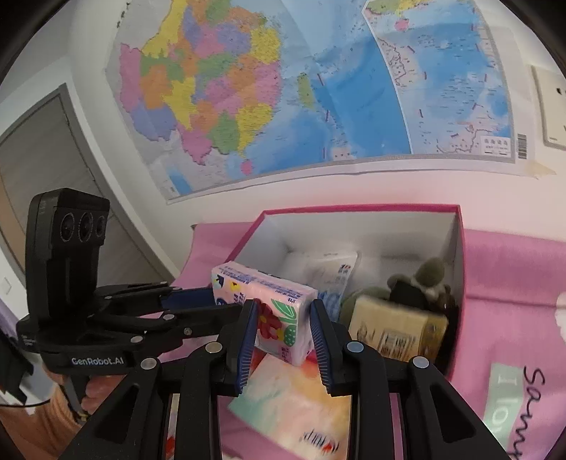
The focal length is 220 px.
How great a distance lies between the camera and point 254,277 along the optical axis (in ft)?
0.435

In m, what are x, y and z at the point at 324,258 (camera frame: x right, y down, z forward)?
(0.063, 0.044, 0.329)

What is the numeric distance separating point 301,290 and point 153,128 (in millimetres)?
597

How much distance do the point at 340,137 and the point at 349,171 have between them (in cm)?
4.8

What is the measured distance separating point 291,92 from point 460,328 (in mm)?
298

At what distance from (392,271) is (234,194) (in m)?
0.341

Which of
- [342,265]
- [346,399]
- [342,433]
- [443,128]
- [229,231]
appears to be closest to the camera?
[342,433]

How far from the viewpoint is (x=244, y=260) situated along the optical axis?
0.316 m

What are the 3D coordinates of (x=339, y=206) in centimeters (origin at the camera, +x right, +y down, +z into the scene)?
(7.1, -3.0, 26.8)

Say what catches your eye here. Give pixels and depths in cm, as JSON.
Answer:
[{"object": "green fuzzy toy", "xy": [430, 273], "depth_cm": 16.7}, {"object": "bigger tissue pack", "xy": [290, 402], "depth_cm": 14.4}, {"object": "yellow packet", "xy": [394, 327], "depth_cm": 12.9}]

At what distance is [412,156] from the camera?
0.690 feet

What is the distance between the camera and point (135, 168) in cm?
74.3

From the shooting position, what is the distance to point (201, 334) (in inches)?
4.38

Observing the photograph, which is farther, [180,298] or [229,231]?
[229,231]

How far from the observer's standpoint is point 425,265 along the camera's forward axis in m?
0.174

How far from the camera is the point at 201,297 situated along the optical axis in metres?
0.161

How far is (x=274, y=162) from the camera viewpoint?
338 millimetres

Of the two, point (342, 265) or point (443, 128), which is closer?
point (443, 128)
